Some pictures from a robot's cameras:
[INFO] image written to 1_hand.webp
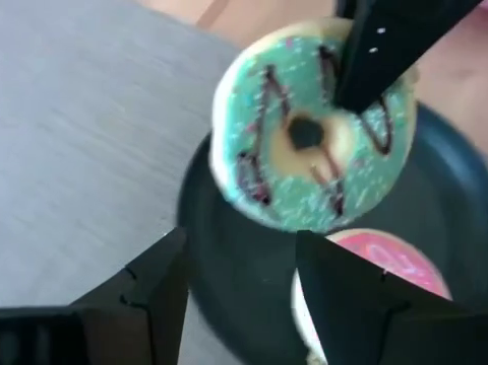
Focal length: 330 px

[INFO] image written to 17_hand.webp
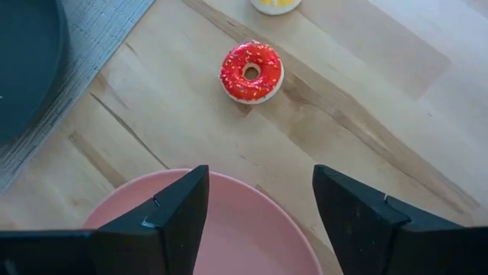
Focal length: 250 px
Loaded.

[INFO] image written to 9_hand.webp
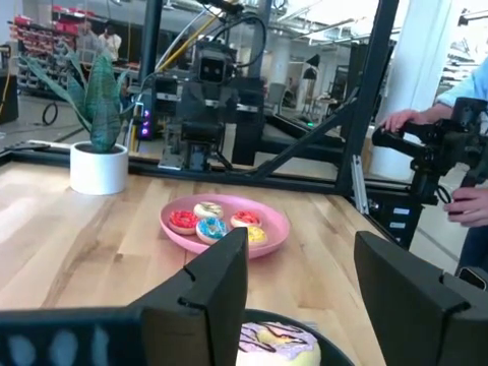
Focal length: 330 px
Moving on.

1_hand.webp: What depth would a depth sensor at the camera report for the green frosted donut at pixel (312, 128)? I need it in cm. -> Roughly 12.1cm from the viewpoint.
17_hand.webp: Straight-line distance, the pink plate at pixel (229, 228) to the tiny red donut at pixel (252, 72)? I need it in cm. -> I'd say 12.7cm.
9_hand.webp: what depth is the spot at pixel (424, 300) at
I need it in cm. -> Estimated at 6.4cm.
